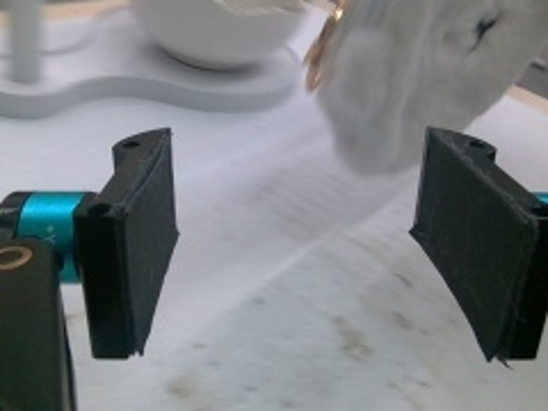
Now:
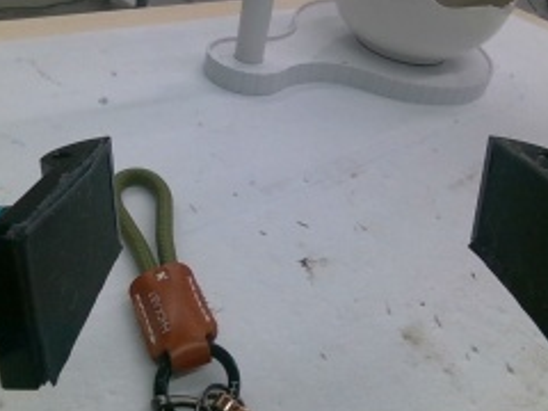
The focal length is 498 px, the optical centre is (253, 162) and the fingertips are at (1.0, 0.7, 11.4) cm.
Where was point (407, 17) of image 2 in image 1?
[200, 22]
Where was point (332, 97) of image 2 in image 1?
[127, 112]
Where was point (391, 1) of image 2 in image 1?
[181, 6]
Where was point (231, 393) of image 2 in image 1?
out of view
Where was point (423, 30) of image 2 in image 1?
[221, 35]
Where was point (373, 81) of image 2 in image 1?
[173, 92]
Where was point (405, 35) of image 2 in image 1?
[201, 41]
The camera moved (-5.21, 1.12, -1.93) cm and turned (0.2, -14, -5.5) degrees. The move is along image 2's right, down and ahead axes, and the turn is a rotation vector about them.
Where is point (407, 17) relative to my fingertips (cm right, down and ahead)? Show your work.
In image 1: (200, 22)
Lens distortion: small
Corrected for the turn = (200, 22) rotated by (-0.2, 14, 5.5) degrees = (336, 24)
Disparity in x = 336 - 407 = -71 px
Pixels from centre = 336 - 253 = 83 px
Depth = (focal length * move right - pixels from centre * move ahead) / disparity = (498 * (-5.21) - 83 * (-1.93)) / (-71) = (-2594.58 - (-160.19)) / (-71) = -2434.39 / (-71) = 34.3 cm
Right of the camera = (x - centre x) * depth / focal length = (407 - 253) * 34.3 / 498 = 10.6 cm
Down from the camera = (y - centre y) * depth / focal length = (17 - 162) * 34.3 / 498 = -10.0 cm
Offset = (right, down, depth) - fingertips = (10.6, -10.0, 34.3) - (1.0, 0.7, 11.4) = (9.6, -10.7, 22.9) cm
Between the fingers? no
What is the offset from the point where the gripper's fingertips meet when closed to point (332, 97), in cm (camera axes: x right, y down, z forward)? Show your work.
In image 1: (127, 112)
Lens distortion: small
Corrected for the turn = (127, 112) rotated by (-0.2, 14, 5.5) degrees = (256, 109)
Disparity in x = 256 - 332 = -76 px
Pixels from centre = 256 - 253 = 3 px
Depth = (focal length * move right - pixels from centre * move ahead) / disparity = (498 * (-5.21) - 3 * (-1.93)) / (-76) = (-2594.58 - (-5.79)) / (-76) = -2588.79 / (-76) = 34.1 cm
Right of the camera = (x - centre x) * depth / focal length = (332 - 253) * 34.1 / 498 = 5.4 cm
Down from the camera = (y - centre y) * depth / focal length = (97 - 162) * 34.1 / 498 = -4.5 cm
Offset = (right, down, depth) - fingertips = (5.4, -4.5, 34.1) - (1.0, 0.7, 11.4) = (4.4, -5.2, 22.7) cm
Between the fingers? no
